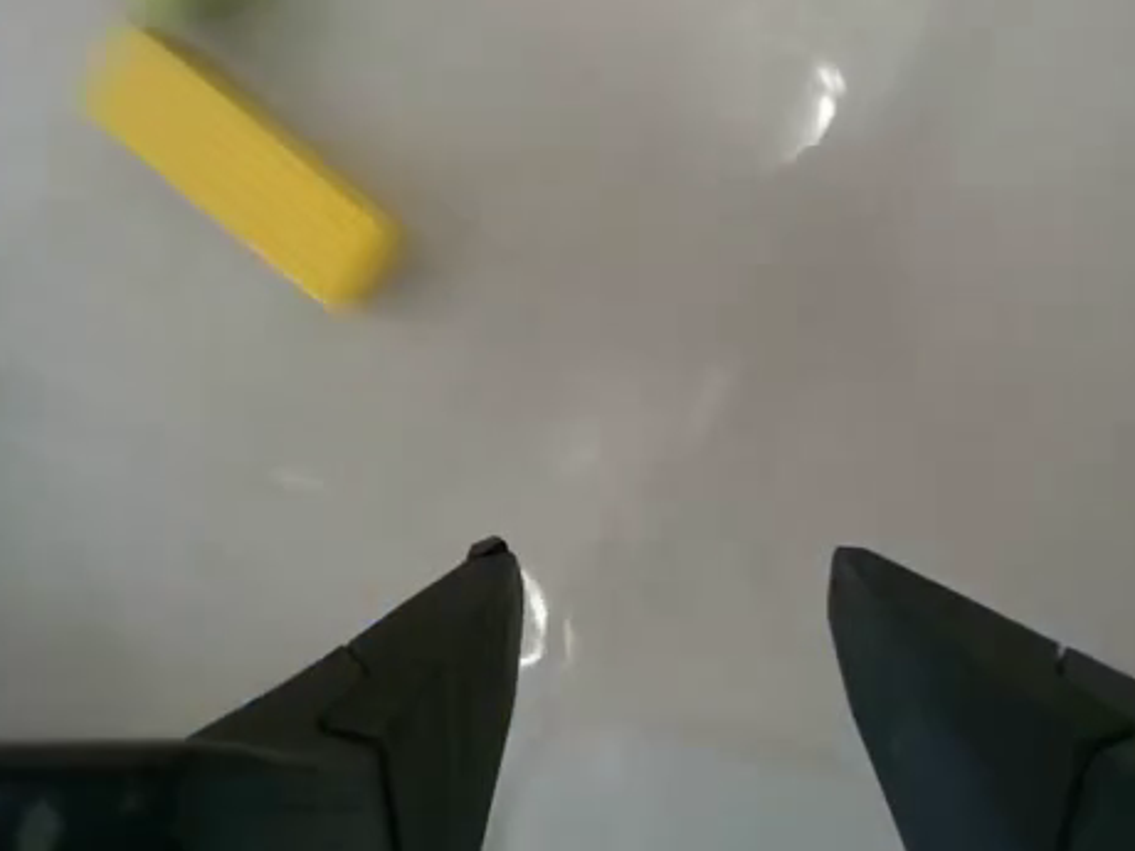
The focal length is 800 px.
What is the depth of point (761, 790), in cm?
24.7
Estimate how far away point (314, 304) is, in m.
0.206
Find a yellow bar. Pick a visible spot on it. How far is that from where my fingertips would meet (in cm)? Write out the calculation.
Where the fingertips would meet: pixel (680, 578), depth ≈ 11.0 cm
Yellow bar: pixel (243, 166), depth ≈ 19.4 cm
Forward = object depth - fingertip depth = 19.4 - 11.0 = 8.4 cm
Right of the fingertips ≈ -9.9 cm
Down from the fingertips ≈ -8.5 cm
Total distance = sqrt(forward^2 + right^2 + down^2) = sqrt(8.4^2 + (-9.9)^2 + (-8.5)^2) = 15.5 cm
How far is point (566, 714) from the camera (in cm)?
24.3
